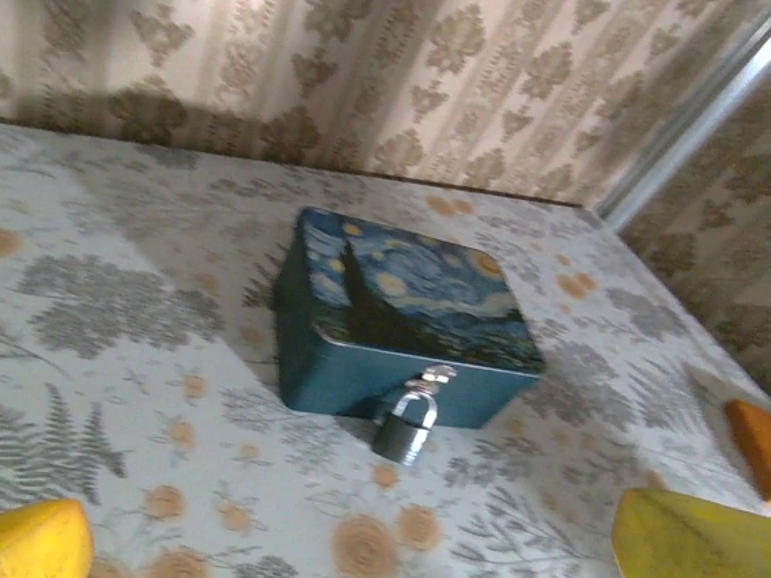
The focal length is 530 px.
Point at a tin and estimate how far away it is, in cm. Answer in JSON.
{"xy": [404, 291], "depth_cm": 36.0}
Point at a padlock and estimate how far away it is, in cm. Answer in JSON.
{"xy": [400, 433], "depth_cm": 34.4}
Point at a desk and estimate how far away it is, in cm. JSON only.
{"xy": [106, 301], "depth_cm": 35.3}
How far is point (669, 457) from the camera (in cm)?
47.9
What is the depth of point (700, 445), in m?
0.512
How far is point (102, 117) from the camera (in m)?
0.470
